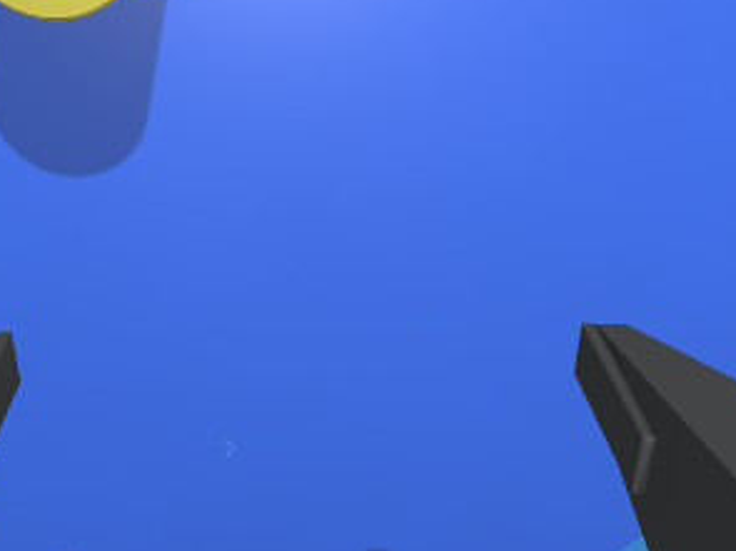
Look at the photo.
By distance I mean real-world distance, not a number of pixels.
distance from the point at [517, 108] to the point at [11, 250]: 14.8 cm
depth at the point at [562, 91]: 24.8 cm
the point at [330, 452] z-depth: 30.3 cm
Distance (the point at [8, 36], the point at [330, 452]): 16.0 cm
